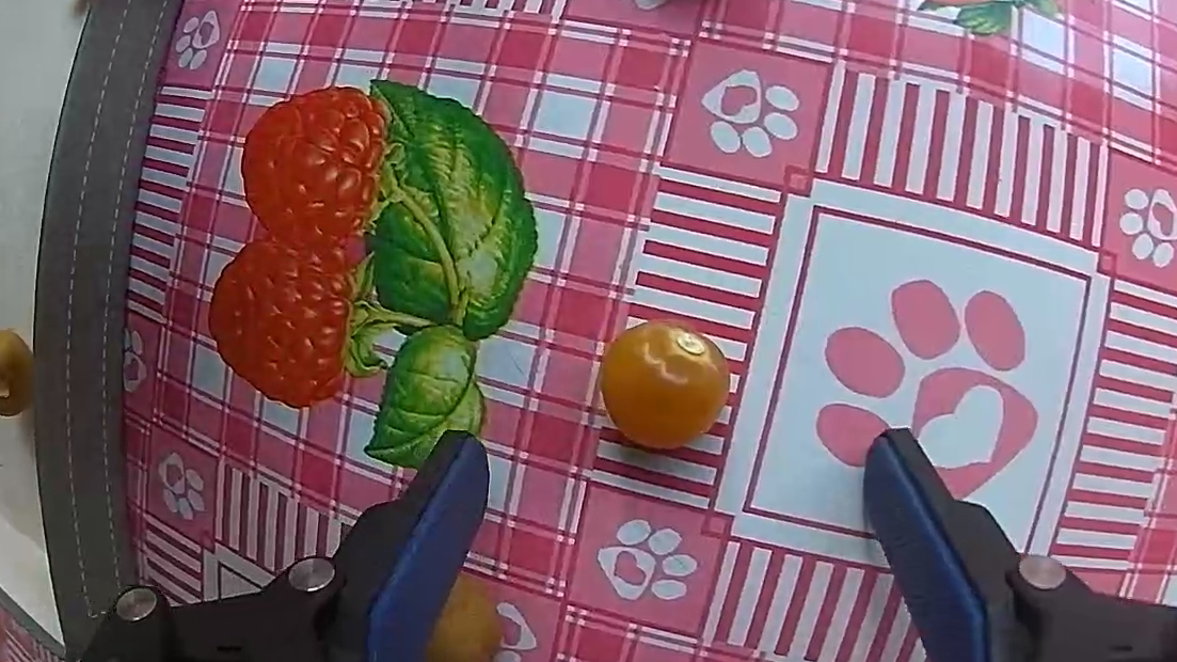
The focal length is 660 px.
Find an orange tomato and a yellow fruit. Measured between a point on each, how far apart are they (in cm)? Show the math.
Orange tomato: at (666, 385), depth ~ 11.1 cm
Yellow fruit: at (461, 629), depth ~ 11.1 cm
Offset across the image ~ 6.5 cm
Depth offset = 11.1 - 11.1 = 0.0 cm
Total distance = sqrt(offset across the image**2 + depth offset**2) = sqrt(6.5**2 + 0.0**2) = 6.5 cm
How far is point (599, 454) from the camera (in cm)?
13.0
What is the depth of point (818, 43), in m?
0.13
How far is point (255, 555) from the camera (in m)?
0.14
